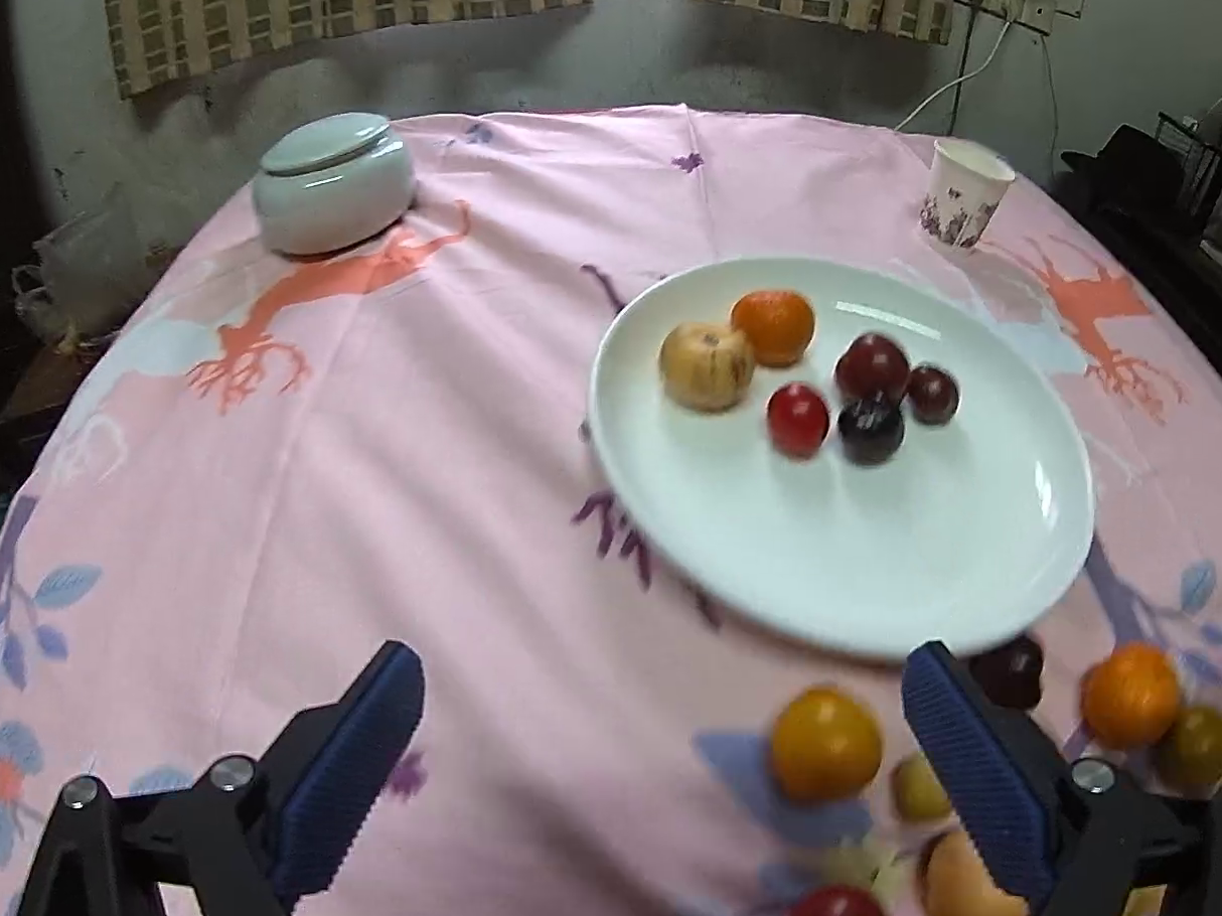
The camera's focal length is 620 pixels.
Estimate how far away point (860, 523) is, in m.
0.267
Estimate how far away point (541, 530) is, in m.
0.261
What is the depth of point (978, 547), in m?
0.261
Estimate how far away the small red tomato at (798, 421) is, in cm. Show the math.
Physical size ≈ 3.5 cm
Edges: (798, 383), (798, 458)
Size in pixels = 458 - 383 = 75 px
Depth = focal length · physical size / size in pixels = 620 · 3.5 / 75 = 28.9 cm
